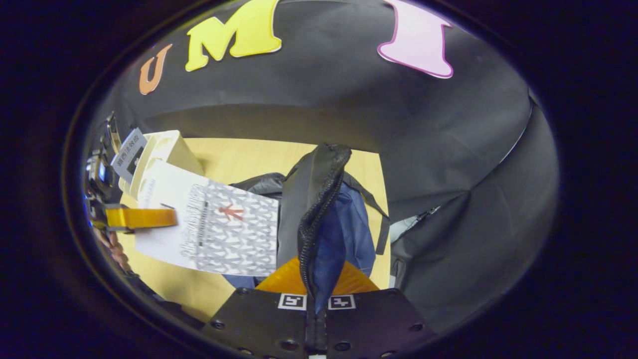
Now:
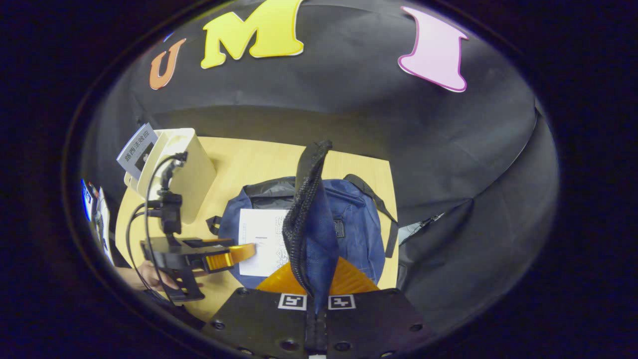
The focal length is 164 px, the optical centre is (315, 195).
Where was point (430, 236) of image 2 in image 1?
[427, 230]
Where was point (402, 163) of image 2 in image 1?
[392, 155]
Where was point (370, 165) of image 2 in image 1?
[356, 159]
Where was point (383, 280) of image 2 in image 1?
[374, 278]
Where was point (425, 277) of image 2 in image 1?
[423, 272]
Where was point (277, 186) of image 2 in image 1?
[260, 183]
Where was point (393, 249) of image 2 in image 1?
[384, 245]
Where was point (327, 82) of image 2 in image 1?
[306, 75]
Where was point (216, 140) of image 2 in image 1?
[202, 140]
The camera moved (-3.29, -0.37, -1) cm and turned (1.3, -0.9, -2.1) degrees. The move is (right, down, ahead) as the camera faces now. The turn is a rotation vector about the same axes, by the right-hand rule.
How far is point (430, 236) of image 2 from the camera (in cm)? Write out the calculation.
Match in image 1: (427, 230)
Lens distortion: too large to triangulate
Depth by eye ≈ 85.5 cm
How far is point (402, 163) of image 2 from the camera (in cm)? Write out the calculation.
Match in image 1: (392, 155)
Lens distortion: too large to triangulate
Depth by eye ≈ 53.4 cm
